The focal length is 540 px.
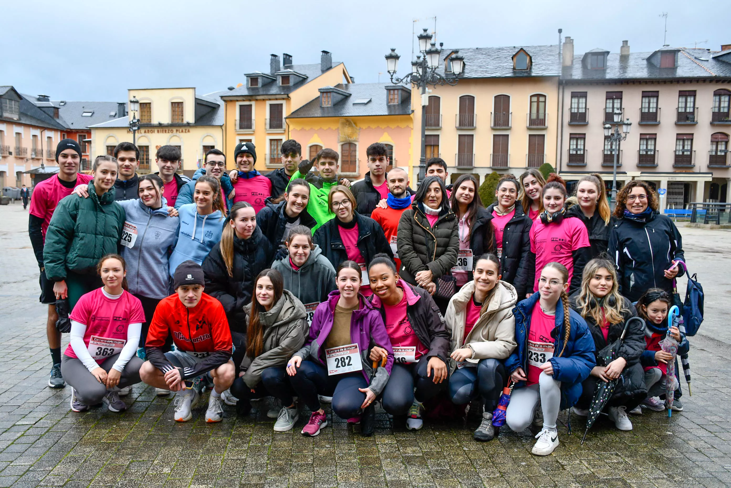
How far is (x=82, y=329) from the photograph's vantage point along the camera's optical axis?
450cm

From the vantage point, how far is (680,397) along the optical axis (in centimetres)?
495

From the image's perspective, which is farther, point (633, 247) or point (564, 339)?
point (633, 247)

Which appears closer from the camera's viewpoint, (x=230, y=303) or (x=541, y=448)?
(x=541, y=448)

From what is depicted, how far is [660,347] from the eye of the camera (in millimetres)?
4590

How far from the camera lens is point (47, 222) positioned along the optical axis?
5199 millimetres

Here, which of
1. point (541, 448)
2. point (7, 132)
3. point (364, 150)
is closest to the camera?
point (541, 448)

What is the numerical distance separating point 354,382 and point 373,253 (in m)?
1.37

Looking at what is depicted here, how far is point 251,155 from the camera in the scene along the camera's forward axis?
21.3 ft

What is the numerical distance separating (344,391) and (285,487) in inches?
37.8

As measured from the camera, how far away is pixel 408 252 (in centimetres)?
516

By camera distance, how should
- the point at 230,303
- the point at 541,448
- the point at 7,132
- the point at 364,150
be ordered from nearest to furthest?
the point at 541,448 < the point at 230,303 < the point at 364,150 < the point at 7,132

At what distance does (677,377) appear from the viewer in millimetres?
4750

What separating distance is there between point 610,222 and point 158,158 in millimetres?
4968

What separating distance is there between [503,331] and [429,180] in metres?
1.64

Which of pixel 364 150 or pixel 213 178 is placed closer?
pixel 213 178

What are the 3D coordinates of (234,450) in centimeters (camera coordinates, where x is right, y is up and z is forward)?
(-93, -147, 386)

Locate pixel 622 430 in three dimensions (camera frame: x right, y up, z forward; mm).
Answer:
(2035, -1472, 4297)

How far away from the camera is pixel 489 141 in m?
36.8

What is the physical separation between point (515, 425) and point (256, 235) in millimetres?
2706

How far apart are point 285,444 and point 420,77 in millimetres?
13829

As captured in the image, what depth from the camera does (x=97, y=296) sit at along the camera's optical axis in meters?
4.58

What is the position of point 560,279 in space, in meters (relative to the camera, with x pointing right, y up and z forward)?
(1.50, -0.27, 4.17)
